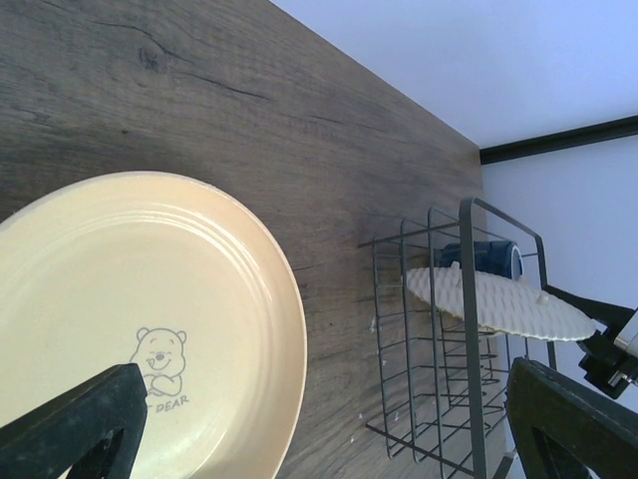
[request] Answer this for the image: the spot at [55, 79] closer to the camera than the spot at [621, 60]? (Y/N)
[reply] Y.
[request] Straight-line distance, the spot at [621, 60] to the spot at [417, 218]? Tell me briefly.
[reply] Approximately 316 millimetres.
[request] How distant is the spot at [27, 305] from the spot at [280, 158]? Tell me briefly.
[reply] Looks like 197 millimetres.
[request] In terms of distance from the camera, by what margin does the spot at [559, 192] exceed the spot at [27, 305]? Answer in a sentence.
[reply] The gap is 607 millimetres.
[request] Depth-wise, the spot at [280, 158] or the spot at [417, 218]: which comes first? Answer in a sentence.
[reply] I'd say the spot at [280, 158].
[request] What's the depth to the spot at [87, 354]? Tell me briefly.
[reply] Estimated at 183 millimetres.
